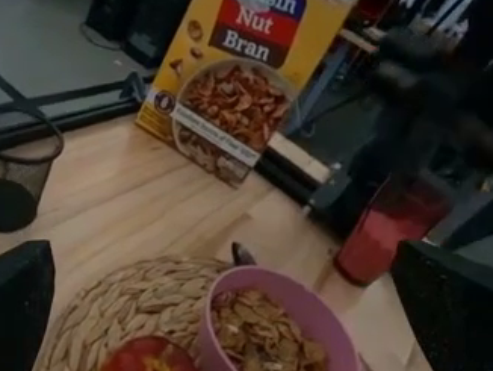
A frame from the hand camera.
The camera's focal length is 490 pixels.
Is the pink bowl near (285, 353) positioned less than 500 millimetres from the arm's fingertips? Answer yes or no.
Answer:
Yes
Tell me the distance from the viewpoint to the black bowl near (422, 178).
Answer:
This photo doesn't show any black bowl.
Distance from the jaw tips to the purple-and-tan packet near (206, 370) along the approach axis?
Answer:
I can't spot any purple-and-tan packet.
